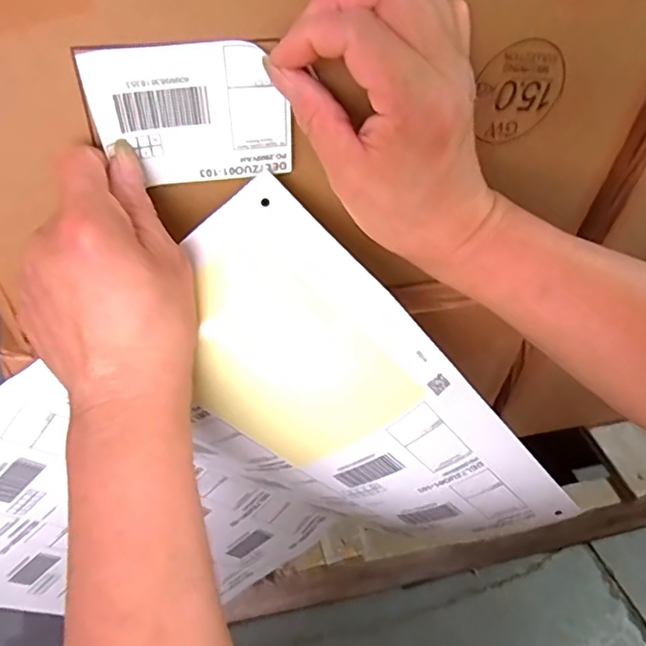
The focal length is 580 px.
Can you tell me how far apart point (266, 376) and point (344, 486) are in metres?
0.105

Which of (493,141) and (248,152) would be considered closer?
(248,152)

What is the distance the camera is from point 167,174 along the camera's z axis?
11.94 inches

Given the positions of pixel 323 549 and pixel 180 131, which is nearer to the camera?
pixel 180 131

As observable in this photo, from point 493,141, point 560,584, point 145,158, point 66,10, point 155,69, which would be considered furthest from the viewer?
point 560,584

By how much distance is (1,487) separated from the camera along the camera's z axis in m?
0.381

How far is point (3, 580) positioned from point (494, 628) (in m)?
0.496

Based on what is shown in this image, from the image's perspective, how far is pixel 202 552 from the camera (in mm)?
230

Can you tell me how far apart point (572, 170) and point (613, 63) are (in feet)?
0.222

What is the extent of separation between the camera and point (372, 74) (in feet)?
0.781

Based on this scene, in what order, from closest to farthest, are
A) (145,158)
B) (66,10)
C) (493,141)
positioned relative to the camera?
1. (66,10)
2. (145,158)
3. (493,141)

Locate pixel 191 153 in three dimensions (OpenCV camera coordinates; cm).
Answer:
(-6.8, -8.8, 30.0)

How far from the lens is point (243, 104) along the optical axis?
28.9 cm

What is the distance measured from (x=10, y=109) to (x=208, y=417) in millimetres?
182

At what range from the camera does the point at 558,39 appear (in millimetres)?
318

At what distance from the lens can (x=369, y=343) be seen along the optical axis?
31.6 centimetres

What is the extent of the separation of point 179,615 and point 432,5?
0.264 meters

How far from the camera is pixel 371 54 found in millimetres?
237

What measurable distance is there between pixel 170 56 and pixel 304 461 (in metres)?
0.232

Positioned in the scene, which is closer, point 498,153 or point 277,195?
point 277,195

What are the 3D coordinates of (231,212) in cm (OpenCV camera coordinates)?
(-4.8, -5.9, 30.7)

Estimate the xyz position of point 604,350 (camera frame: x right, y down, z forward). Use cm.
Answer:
(13.6, 1.3, 27.9)

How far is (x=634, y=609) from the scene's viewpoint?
0.663 meters
